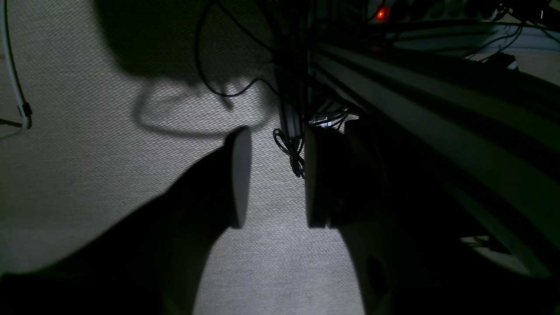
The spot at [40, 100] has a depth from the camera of 582 millimetres.
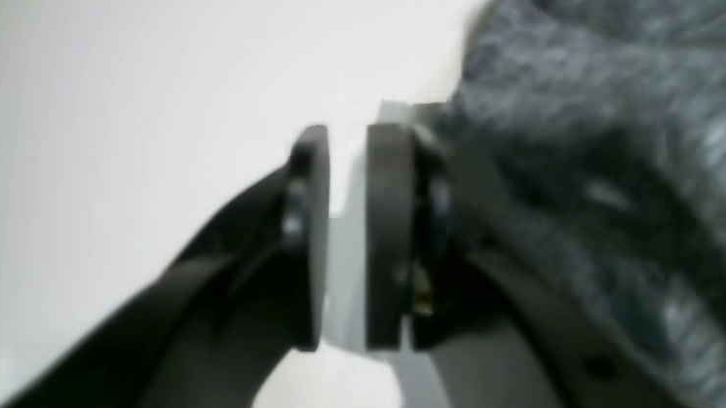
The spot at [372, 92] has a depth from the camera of 160 millimetres.
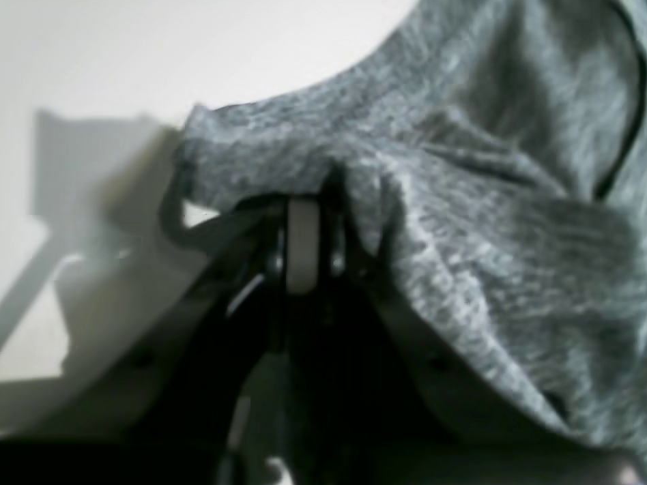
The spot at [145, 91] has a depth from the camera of 113 millimetres.
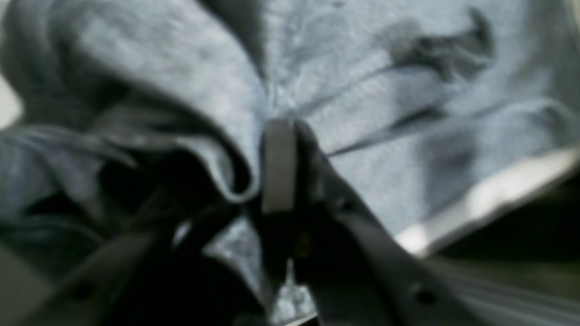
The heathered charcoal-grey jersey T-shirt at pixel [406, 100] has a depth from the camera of 308 millimetres.
